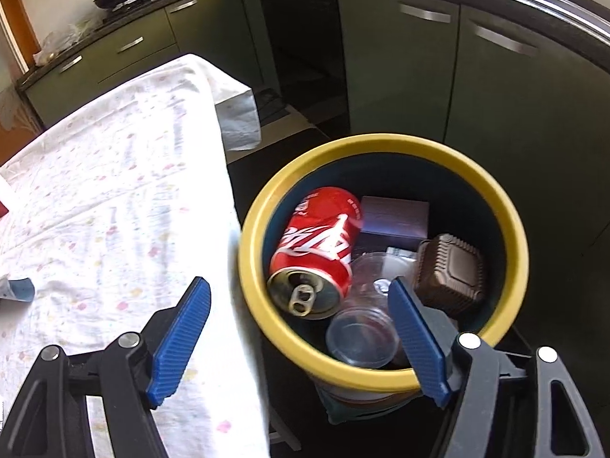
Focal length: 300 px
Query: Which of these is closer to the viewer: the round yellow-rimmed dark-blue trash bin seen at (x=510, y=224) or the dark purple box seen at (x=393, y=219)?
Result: From the camera's viewpoint, the closer of the round yellow-rimmed dark-blue trash bin seen at (x=510, y=224) and the dark purple box seen at (x=393, y=219) is the round yellow-rimmed dark-blue trash bin.
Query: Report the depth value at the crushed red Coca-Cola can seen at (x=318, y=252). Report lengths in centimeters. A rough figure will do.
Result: Measured from the camera, the crushed red Coca-Cola can seen at (x=318, y=252) is 20 cm away.
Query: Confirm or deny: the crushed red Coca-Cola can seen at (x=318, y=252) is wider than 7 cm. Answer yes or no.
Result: No
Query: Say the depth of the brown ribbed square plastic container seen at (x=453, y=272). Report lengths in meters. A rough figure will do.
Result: The brown ribbed square plastic container seen at (x=453, y=272) sits 0.21 m from the camera.
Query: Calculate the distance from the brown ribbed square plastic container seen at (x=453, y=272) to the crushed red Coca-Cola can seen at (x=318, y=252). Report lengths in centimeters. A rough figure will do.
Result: Measured in 3D, the distance from the brown ribbed square plastic container seen at (x=453, y=272) to the crushed red Coca-Cola can seen at (x=318, y=252) is 11 cm.
